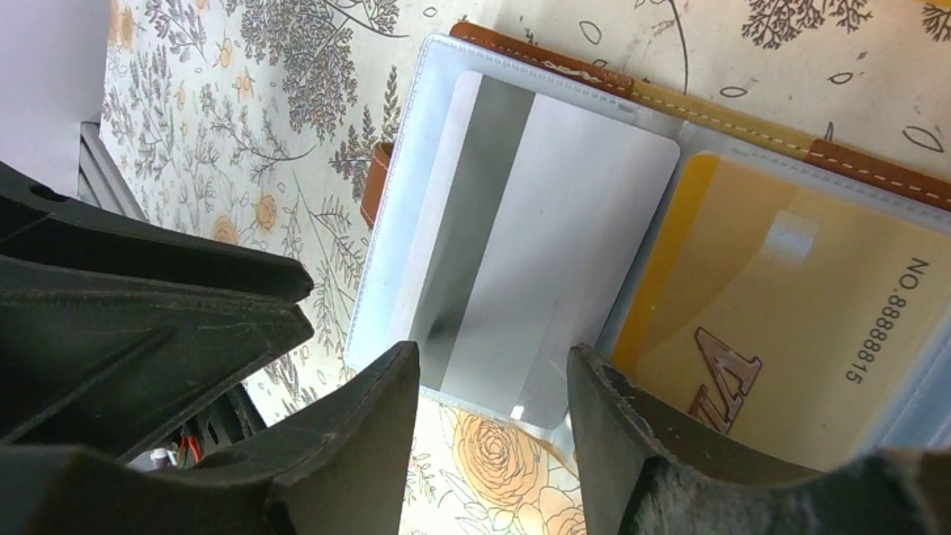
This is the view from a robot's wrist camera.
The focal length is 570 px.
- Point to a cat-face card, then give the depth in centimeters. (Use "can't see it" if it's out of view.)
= can't see it
